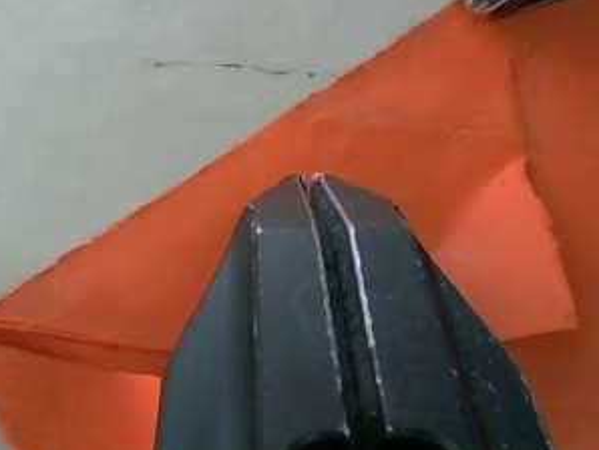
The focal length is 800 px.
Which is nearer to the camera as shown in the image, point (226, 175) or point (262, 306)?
point (262, 306)

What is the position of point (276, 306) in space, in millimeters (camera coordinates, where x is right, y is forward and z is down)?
(-2, 66, 7)

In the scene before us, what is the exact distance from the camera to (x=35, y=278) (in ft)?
0.339

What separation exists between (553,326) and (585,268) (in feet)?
0.035

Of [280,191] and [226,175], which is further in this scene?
[226,175]

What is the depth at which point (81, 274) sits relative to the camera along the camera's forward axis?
0.101 metres

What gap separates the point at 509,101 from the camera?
12.4 cm

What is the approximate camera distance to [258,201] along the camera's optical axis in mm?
81

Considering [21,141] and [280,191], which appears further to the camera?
[21,141]

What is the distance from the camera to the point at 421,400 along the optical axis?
62 mm

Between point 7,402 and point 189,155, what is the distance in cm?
4.5

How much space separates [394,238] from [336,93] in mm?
55

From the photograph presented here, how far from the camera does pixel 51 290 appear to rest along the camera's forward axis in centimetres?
10.0

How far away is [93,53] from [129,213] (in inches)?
1.40

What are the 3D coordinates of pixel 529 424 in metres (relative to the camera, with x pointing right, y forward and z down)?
(0.018, 0.064, 0.015)

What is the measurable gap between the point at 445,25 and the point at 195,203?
58mm

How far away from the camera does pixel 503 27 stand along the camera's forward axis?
136mm

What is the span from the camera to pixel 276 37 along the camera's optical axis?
0.443 ft

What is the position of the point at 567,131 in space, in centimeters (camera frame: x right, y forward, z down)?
(4.1, 12.2, -1.4)

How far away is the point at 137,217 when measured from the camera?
0.111 m
